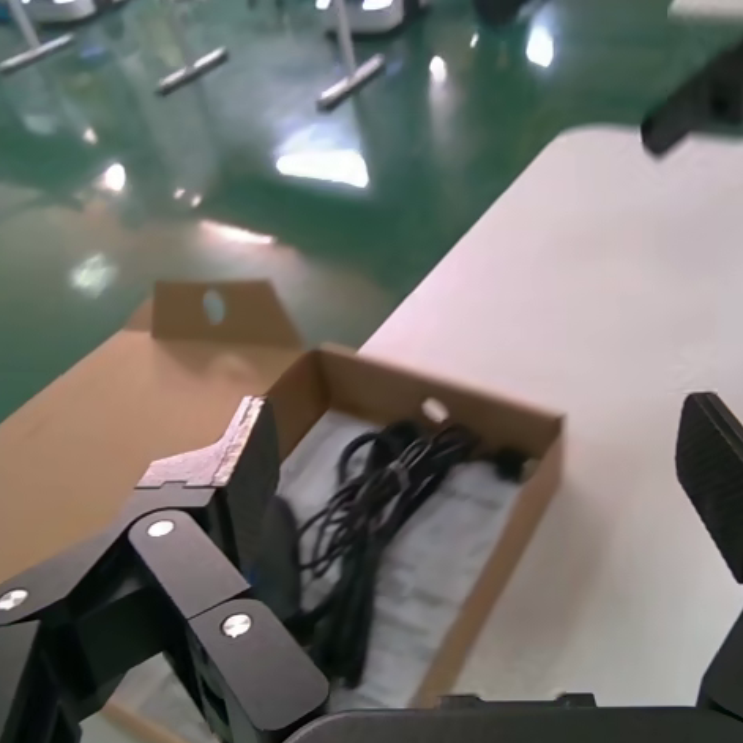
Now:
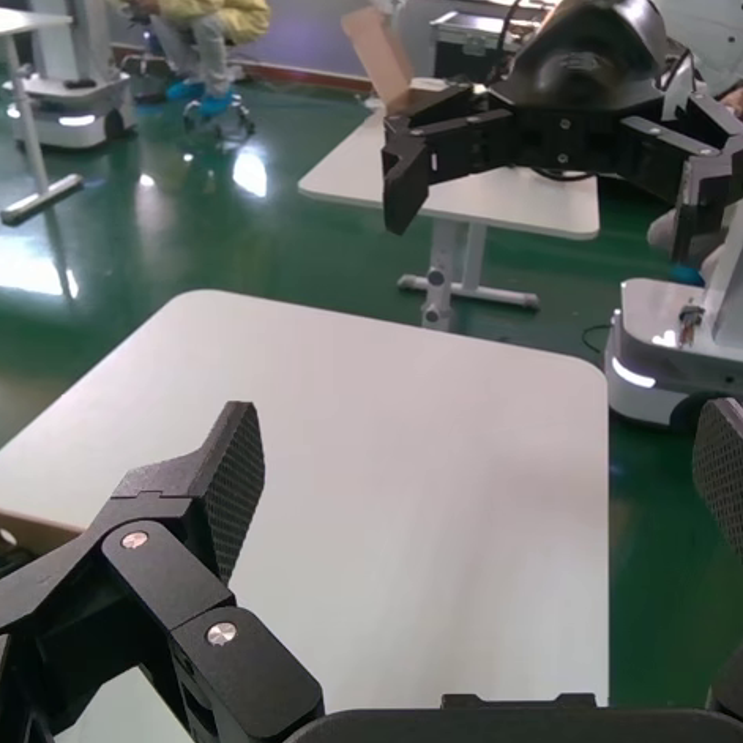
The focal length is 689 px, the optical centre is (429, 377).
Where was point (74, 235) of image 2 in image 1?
[378, 120]
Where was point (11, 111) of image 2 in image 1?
[320, 1]
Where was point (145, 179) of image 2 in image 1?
[438, 59]
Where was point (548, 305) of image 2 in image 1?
out of view
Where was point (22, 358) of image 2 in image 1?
[345, 240]
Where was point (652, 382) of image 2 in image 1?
out of view
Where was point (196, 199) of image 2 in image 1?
[487, 77]
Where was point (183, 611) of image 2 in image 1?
on the gripper
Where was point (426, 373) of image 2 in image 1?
out of view
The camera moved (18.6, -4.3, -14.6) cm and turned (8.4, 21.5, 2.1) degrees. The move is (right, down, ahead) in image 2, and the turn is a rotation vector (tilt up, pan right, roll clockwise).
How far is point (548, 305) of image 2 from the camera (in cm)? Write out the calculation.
In image 1: out of view, so can't triangulate
Estimated depth ~ 261.2 cm
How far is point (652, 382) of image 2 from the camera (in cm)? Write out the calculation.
In image 1: out of view, so can't triangulate
Estimated depth ~ 197.9 cm
